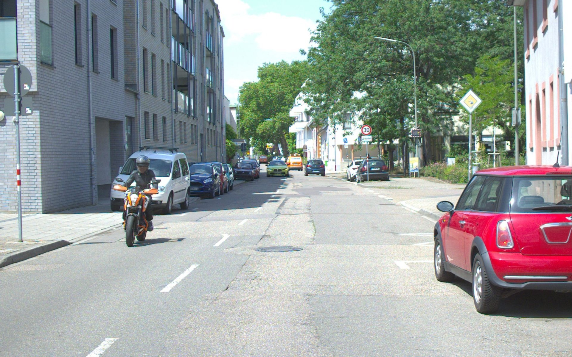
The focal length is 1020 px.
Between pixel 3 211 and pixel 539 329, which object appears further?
pixel 3 211

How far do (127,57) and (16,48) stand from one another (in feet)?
40.3

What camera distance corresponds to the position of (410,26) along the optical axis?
212ft

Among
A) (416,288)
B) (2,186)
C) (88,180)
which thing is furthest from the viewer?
(88,180)

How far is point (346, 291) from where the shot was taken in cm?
1165

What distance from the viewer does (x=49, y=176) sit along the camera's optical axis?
90.4 ft

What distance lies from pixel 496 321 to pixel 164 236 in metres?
12.9

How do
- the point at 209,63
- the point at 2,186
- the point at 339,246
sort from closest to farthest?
the point at 339,246, the point at 2,186, the point at 209,63

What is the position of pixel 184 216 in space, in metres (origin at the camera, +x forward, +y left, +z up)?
(28.76, 2.80, -1.17)

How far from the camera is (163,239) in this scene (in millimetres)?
20601

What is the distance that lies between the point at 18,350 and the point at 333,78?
60.7 meters

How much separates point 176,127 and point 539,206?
44.5 meters

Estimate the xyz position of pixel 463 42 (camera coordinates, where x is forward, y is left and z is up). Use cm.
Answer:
(6519, -1147, 843)

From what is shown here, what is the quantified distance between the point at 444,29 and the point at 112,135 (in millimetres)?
37039

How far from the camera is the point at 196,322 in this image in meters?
9.58

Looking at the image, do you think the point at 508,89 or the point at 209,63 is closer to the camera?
the point at 508,89

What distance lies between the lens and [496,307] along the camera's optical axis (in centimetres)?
967

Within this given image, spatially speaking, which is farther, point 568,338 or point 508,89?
point 508,89

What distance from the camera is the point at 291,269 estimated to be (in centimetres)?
1418

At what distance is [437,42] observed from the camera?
63645 millimetres

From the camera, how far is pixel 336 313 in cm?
1009

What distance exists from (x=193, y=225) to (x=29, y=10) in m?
12.8

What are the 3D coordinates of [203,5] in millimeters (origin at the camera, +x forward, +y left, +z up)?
(68160, 5361, 11246)
